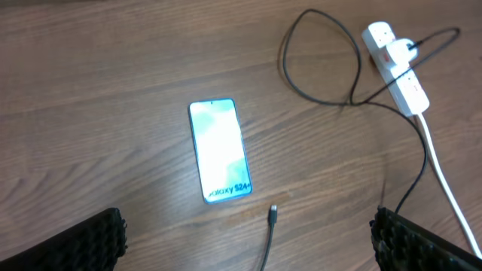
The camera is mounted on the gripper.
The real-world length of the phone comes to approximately 156 millimeters.
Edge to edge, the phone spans 76 millimeters.
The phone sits 378 millimeters from the camera.
